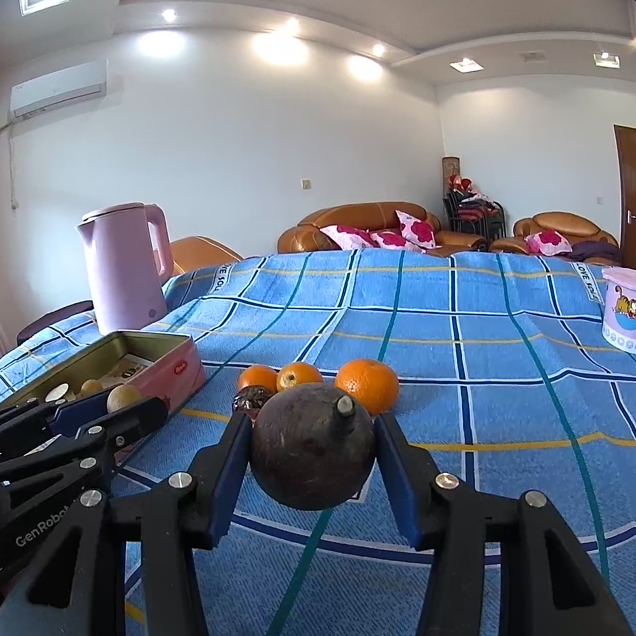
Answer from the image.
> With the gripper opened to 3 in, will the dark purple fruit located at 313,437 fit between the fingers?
Yep
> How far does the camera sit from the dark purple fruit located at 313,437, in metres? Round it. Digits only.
0.10
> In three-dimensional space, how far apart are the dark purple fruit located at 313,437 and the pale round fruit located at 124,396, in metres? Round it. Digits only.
0.12
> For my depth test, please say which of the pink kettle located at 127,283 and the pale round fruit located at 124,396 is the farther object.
pink kettle
